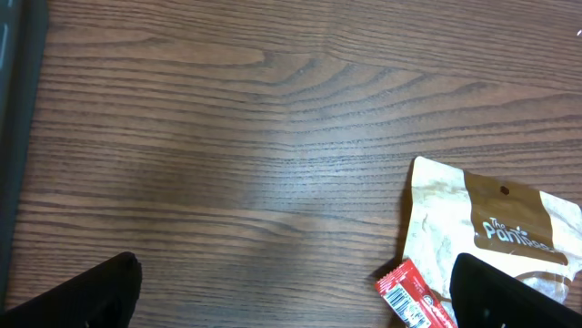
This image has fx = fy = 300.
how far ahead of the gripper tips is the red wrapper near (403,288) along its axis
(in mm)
81 millimeters more.

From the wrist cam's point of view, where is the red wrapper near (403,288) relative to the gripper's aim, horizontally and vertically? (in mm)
Move the gripper 81 millimeters to the right and 101 millimeters down.

